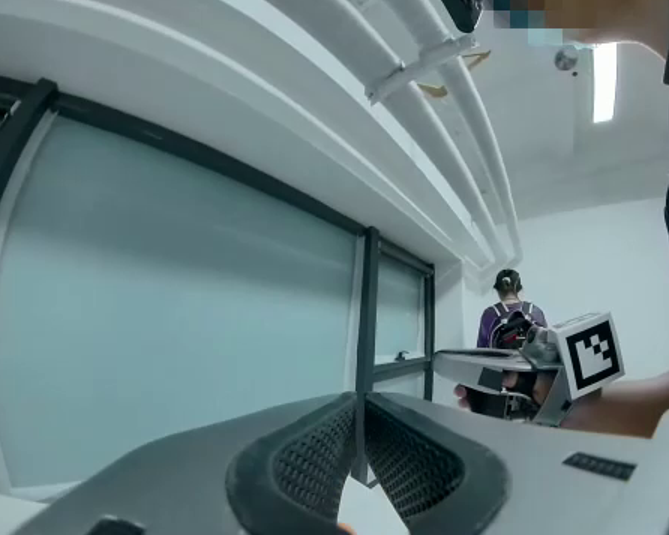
For this image, determine the depth of pixel column 408, row 261. (in metres) Digits only.
=> 1.81
For this image, determine the depth of pixel column 554, row 233. (in metres) Digits only.
=> 2.02
For this image, determine the depth of pixel column 315, row 114. (in metres) Digits only.
=> 0.90
For this image, determine the depth of pixel column 263, row 81. (in metres) Digits only.
=> 0.73
For this image, determine the depth of pixel column 566, row 274. (in metres) Digits only.
=> 1.84
For this image, determine the depth of pixel column 564, row 283. (in metres) Digits only.
=> 1.83
